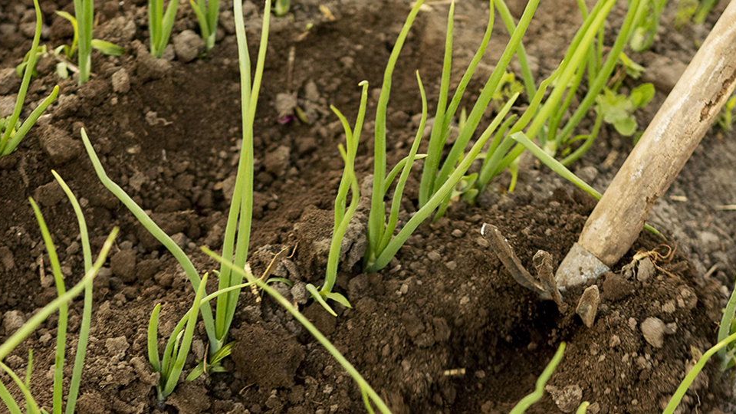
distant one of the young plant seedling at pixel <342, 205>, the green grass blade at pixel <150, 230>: the young plant seedling
